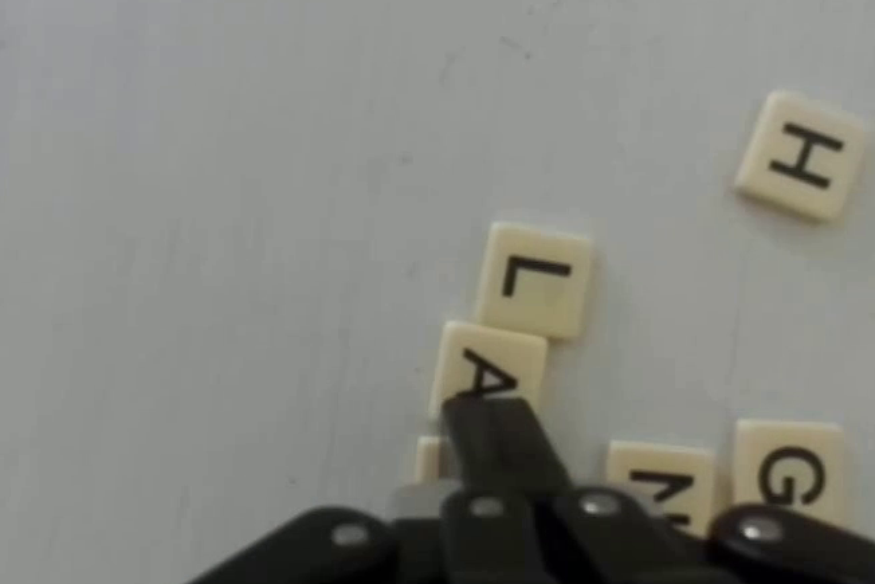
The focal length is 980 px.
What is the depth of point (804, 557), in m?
0.114
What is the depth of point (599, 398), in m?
0.180
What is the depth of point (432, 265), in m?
0.180
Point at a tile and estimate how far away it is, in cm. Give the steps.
Location: (808, 136)
Opposite edges: (752, 137), (857, 175)
Apparent size = √((857 - 752)² + (175 - 137)²) = 112 px
Physical size ≈ 2.0 cm
Distance = focal length × physical size / apparent size = 980 × 2.0 / 112 = 17.5 cm
